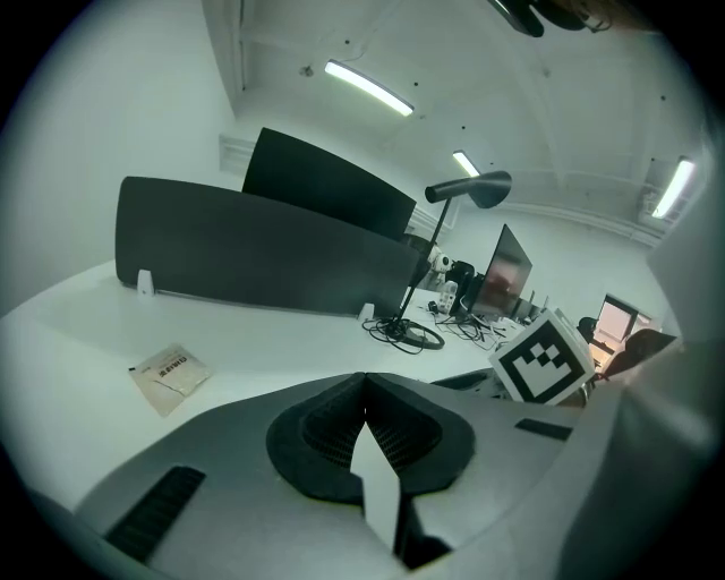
1. Next: pixel (397, 350) or pixel (414, 141), which is closer to the camera?
pixel (397, 350)
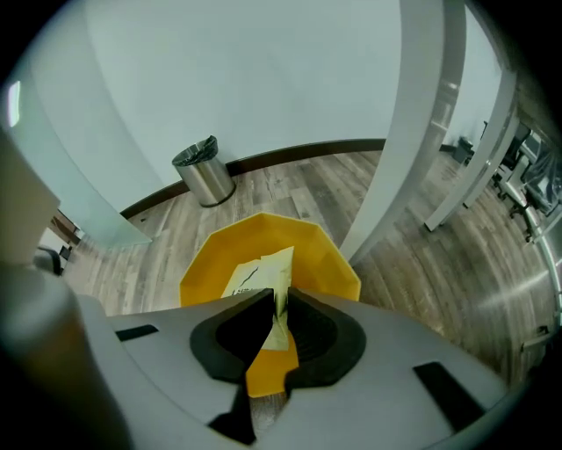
2. Next: pixel (320, 193) or pixel (261, 148), which is closer to the camera?
pixel (320, 193)
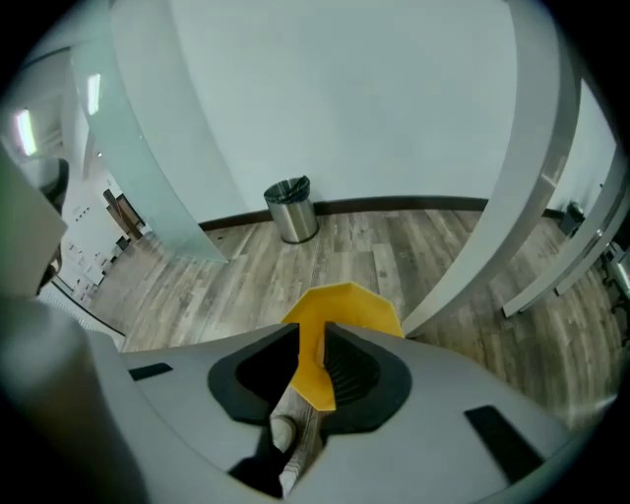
3. Next: pixel (394, 312) or pixel (304, 236), which is closer to the camera?
pixel (394, 312)
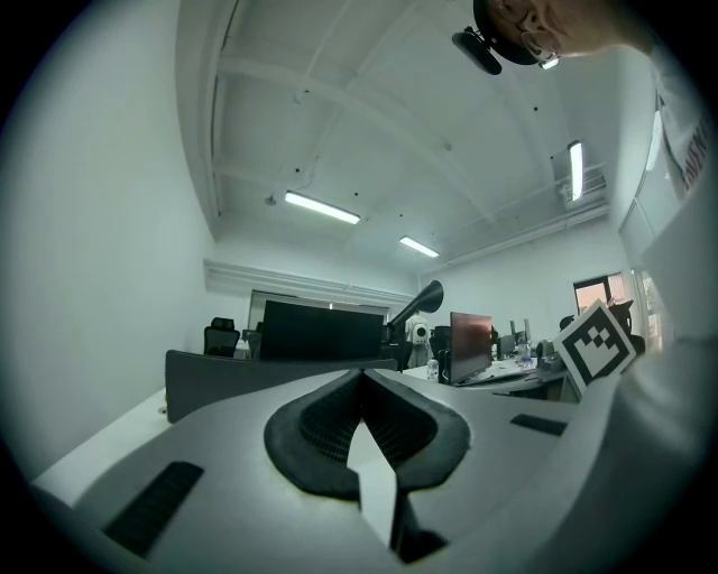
4. Next: pixel (281, 178) or pixel (441, 148), which is closer to the camera?
pixel (441, 148)
